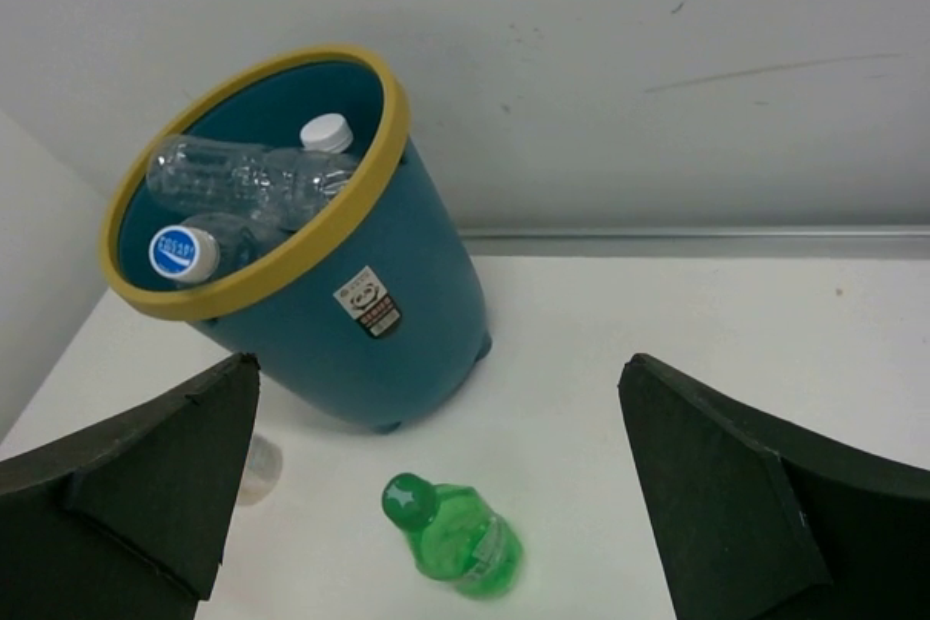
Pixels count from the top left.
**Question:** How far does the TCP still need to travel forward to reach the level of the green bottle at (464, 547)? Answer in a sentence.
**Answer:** Counting only the direction the gripper points, the green bottle at (464, 547) is ahead of the jaw tips by 4 centimetres.

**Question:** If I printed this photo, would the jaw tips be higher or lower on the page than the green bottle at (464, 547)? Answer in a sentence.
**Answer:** In the photo, the jaw tips appear higher than the green bottle at (464, 547).

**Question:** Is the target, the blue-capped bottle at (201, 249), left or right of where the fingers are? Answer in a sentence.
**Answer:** To center on the blue-capped bottle at (201, 249), the arm must translate left.

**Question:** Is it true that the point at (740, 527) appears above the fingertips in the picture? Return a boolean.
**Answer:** False.

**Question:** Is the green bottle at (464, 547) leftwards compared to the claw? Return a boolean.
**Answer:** False

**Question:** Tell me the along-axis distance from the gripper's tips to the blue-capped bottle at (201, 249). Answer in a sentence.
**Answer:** The along-axis distance from the fingertips to the blue-capped bottle at (201, 249) works out to 16 centimetres.

